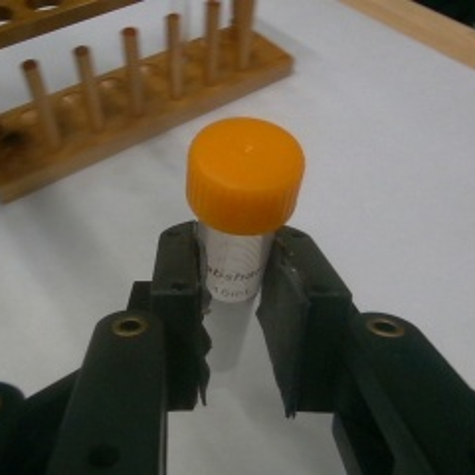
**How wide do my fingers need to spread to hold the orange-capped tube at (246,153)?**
1.6 cm

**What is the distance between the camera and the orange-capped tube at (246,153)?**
6.3 cm

